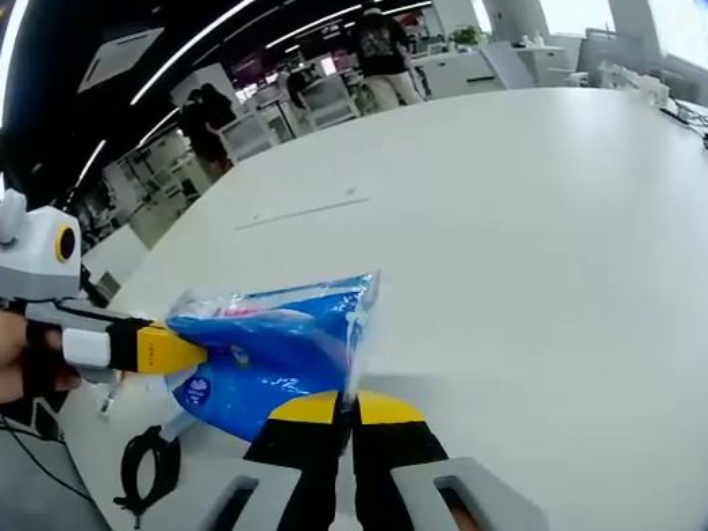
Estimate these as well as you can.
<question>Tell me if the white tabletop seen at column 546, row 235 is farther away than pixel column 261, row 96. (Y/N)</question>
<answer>N</answer>
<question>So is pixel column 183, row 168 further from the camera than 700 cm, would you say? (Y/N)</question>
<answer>N</answer>
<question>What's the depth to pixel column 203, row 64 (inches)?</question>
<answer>159.1 in</answer>
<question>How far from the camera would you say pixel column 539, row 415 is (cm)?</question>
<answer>14.2 cm</answer>
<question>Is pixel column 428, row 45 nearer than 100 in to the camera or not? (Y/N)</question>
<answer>N</answer>
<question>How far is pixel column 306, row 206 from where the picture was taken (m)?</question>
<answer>0.497 m</answer>
